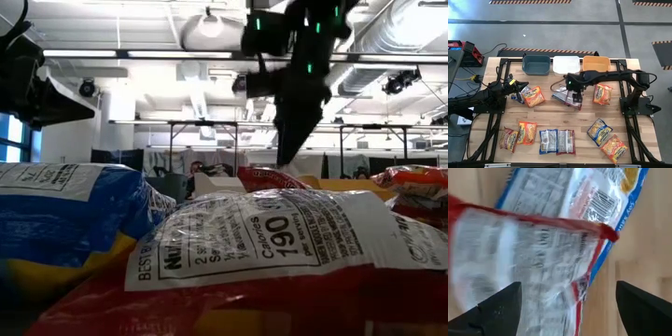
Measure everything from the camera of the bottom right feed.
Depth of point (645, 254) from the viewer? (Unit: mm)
The depth is 199 millimetres.
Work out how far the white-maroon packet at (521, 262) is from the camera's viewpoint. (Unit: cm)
Maybe 14.7 centimetres.
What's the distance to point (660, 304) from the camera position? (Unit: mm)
Roughly 77 millimetres.
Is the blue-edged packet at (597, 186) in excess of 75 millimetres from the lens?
yes
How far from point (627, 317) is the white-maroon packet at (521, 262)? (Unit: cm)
Roughly 8.7 centimetres.
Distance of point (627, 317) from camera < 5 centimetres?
no
